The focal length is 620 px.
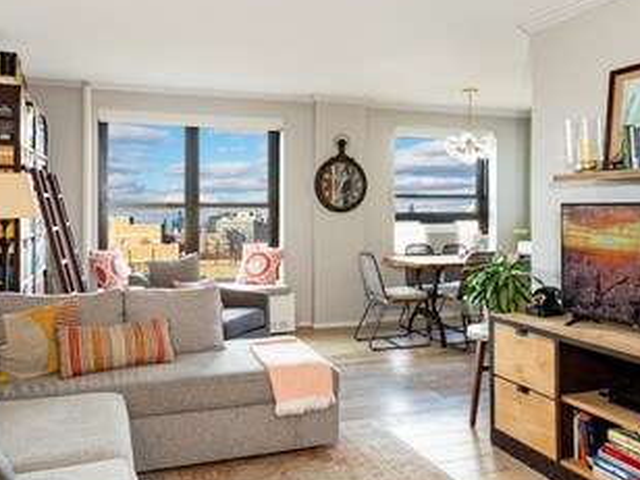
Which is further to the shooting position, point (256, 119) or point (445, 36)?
point (256, 119)

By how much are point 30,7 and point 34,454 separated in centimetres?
260

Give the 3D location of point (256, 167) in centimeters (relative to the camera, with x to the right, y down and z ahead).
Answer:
(-68, -78, 653)

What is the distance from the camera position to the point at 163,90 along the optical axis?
5.89 m

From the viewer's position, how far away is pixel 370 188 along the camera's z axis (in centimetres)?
675

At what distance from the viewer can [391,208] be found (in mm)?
6871

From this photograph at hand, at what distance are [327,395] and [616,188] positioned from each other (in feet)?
5.96

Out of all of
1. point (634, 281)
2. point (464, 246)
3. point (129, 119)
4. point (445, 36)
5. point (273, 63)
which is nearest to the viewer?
point (634, 281)

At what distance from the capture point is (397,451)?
10.7 ft

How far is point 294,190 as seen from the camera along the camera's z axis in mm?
6416

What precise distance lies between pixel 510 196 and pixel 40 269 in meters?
5.23

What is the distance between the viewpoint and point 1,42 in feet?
14.1

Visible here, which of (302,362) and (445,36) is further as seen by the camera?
(445,36)

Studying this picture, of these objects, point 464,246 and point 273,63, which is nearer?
point 273,63

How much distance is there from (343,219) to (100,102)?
2700mm

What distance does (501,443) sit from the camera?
131 inches

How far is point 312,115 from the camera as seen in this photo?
6.45 meters

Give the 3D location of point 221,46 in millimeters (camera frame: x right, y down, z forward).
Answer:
(-712, -1394, 4380)

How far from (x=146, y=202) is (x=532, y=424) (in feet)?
14.3

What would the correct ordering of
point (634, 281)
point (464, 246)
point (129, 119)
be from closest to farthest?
point (634, 281) < point (129, 119) < point (464, 246)

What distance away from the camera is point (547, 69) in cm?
362

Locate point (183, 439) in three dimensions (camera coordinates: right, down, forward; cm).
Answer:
(-66, 97, 303)

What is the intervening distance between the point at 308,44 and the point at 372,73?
111cm
